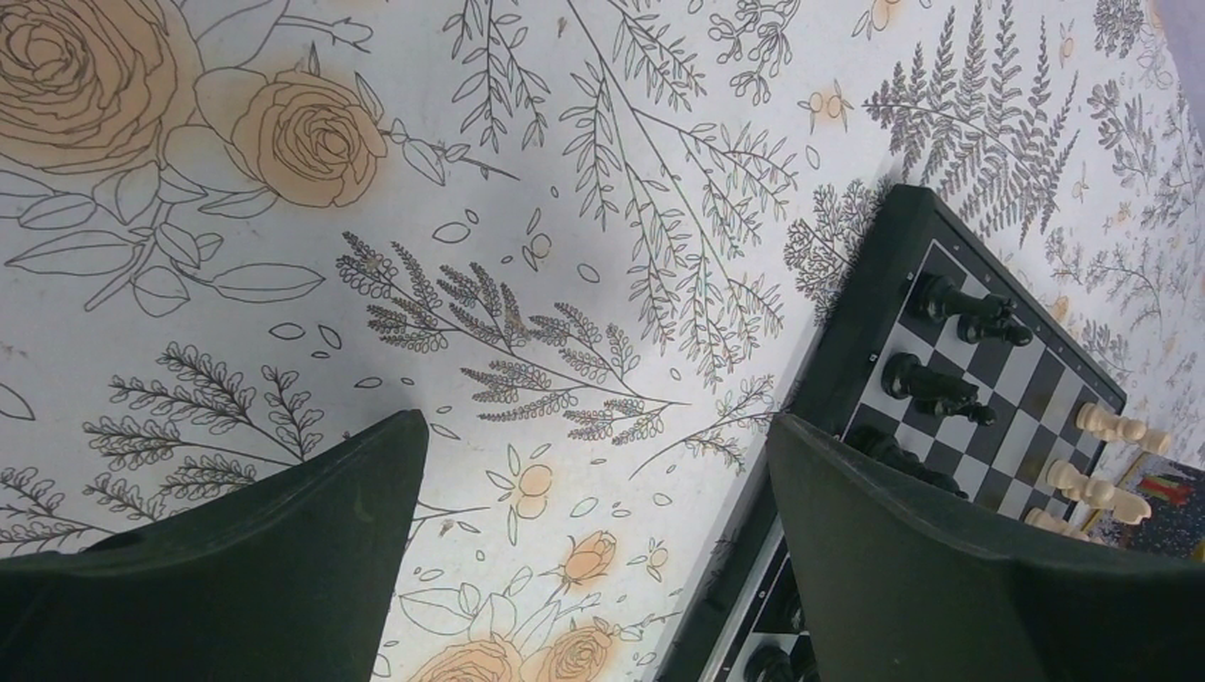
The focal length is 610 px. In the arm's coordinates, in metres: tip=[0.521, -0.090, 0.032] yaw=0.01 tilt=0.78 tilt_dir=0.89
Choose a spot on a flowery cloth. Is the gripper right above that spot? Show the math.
Flowery cloth: pixel (490, 212)
Spot straight below the gripper: (548, 391)
Offset right in the image ≈ -0.015 m
Offset up in the image ≈ 0.049 m
Image right, in the arm's axes = (cos(yaw), sin(yaw)) = (cos(0.01), sin(0.01)) = (1.000, 0.010)
Image up, in the arm's axes = (-sin(yaw), cos(yaw)) = (-0.010, 1.000)
Move = offset right × image right + offset up × image up = -0.015 × (1.000, 0.010) + 0.049 × (-0.010, 1.000) = (-0.015, 0.049) m
Target = tip + move = (0.521, -0.090) + (-0.015, 0.049) = (0.506, -0.041) m
Distance to move = √((-0.015)² + 0.049²) = 0.051 m
Lined up (within 0.02 m)? 0.051 ≥ 0.02, so no
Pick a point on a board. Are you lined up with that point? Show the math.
Board: pixel (1039, 380)
Spot straight below the gripper: (548, 391)
Offset right in the image ≈ 0.263 m
Offset up in the image ≈ -0.041 m
Image right, in the arm's axes = (cos(yaw), sin(yaw)) = (cos(0.01), sin(0.01)) = (1.000, 0.010)
Image up, in the arm's axes = (-sin(yaw), cos(yaw)) = (-0.010, 1.000)
Move = offset right × image right + offset up × image up = 0.263 × (1.000, 0.010) + (-0.041) × (-0.010, 1.000) = (0.263, -0.038) m
Target = tip + move = (0.521, -0.090) + (0.263, -0.038) = (0.784, -0.128) m
Distance to move = √(0.263² + (-0.038)²) = 0.266 m
Lined up (within 0.02 m)? 0.266 ≥ 0.02, so no
